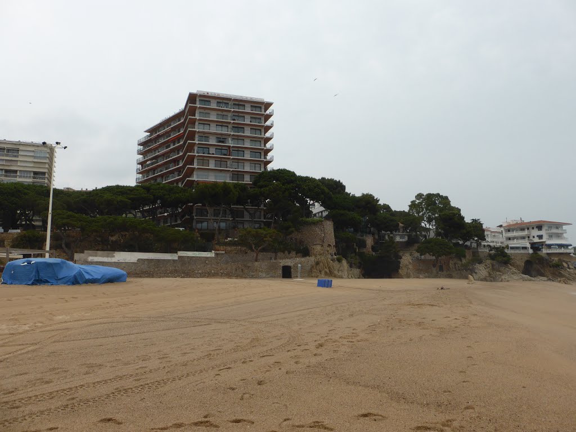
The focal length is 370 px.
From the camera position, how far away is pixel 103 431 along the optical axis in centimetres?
370

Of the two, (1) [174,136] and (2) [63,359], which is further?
(1) [174,136]

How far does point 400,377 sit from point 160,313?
8908 millimetres

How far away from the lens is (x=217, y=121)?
71062 millimetres

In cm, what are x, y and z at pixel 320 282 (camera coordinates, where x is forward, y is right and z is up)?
(2720, 241, -485)

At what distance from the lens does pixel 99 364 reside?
6105mm

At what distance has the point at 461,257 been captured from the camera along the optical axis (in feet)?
209

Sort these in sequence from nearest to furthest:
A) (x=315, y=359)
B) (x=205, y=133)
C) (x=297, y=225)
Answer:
(x=315, y=359)
(x=297, y=225)
(x=205, y=133)

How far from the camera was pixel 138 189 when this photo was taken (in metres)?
56.8

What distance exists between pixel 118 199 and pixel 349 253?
35.2 metres

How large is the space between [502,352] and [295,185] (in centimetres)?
5243

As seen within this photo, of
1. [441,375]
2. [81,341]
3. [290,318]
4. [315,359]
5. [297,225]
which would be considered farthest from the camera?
[297,225]

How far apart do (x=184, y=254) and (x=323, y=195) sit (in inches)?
1138

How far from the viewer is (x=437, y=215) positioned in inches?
2830

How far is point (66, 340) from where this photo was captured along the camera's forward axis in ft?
25.9

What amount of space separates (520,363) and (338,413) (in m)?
3.66

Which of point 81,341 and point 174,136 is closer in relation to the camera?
point 81,341

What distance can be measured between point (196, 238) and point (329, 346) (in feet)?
138

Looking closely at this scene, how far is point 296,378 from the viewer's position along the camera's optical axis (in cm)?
524

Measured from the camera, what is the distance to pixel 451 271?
6250 centimetres

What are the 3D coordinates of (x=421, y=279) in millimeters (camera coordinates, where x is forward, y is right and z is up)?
(46688, 16747, -8037)

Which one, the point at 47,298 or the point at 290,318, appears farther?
the point at 47,298

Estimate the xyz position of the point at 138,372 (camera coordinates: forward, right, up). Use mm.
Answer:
(5629, -2275, -2369)
